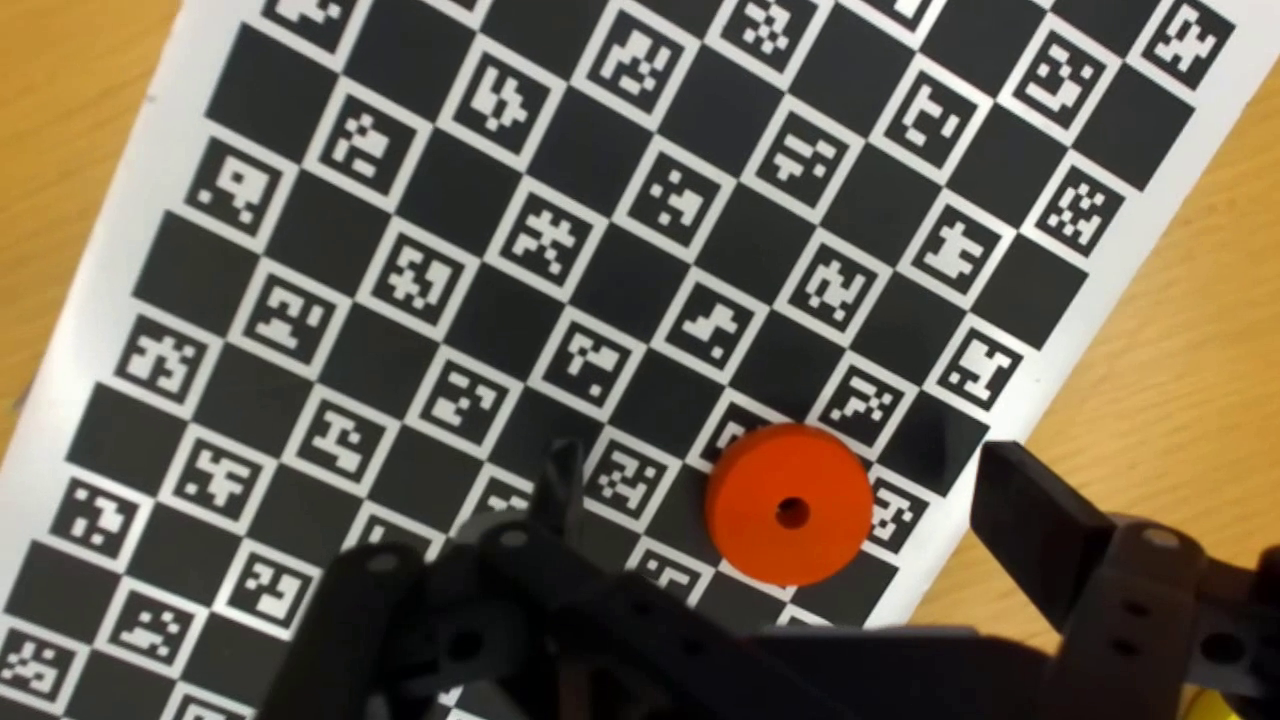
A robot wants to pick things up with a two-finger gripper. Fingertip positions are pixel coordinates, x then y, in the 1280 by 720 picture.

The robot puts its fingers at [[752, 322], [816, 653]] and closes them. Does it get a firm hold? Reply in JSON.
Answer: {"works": true}

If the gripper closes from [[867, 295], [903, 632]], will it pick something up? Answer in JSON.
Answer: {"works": false, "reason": "slips"}

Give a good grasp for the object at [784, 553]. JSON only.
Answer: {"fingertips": [[673, 565], [895, 429]]}

